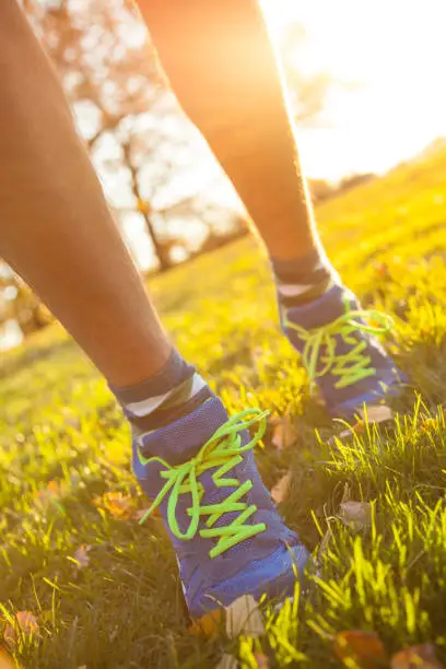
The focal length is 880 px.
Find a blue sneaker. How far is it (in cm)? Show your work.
Position in the image: (219, 508)
Opposite edges: (182, 419), (256, 598)
Size in pixels = √((256 - 182)² + (598 - 419)²) = 194 px
Actual size ≈ 20.1 cm
Depth = focal length · actual size / size in pixels = 880 · 20.1 / 194 = 91.2 cm
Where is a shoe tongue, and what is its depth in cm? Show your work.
Position in the image: (185, 433)
Opposite edges: (147, 457), (225, 410)
Size in pixels = √((225 - 147)² + (457 - 410)²) = 91 px
Actual size ≈ 9.6 cm
Depth = focal length · actual size / size in pixels = 880 · 9.6 / 91 = 92.8 cm
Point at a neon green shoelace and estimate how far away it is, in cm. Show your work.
Position in the image: (190, 484)
Opposite edges: (188, 540), (247, 409)
Size in pixels = √((247 - 188)² + (540 - 409)²) = 144 px
Actual size ≈ 15.0 cm
Depth = focal length · actual size / size in pixels = 880 · 15.0 / 144 = 91.7 cm
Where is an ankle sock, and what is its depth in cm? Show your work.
Position in the image: (164, 396)
Opposite edges: (126, 415), (201, 377)
Size in pixels = √((201 - 126)² + (415 - 377)²) = 84 px
Actual size ≈ 8.8 cm
Depth = focal length · actual size / size in pixels = 880 · 8.8 / 84 = 92.2 cm
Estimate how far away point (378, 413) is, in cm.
106.1
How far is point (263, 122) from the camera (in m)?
1.047
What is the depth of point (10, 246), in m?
0.837
